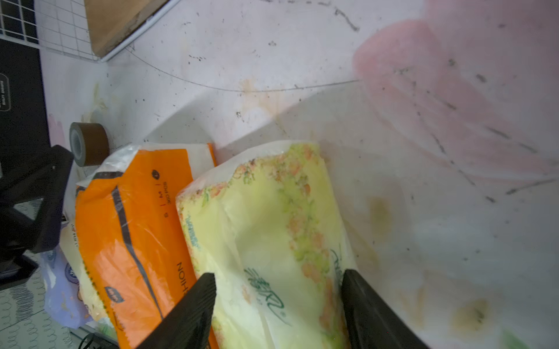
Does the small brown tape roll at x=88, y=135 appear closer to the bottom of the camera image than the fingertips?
No.

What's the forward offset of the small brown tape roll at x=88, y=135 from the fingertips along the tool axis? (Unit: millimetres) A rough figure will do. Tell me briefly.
Close to 185 millimetres.

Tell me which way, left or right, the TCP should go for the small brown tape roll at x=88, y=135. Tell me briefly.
I'd say left.

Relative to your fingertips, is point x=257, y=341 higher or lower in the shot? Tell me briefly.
Point x=257, y=341 is lower in the shot.

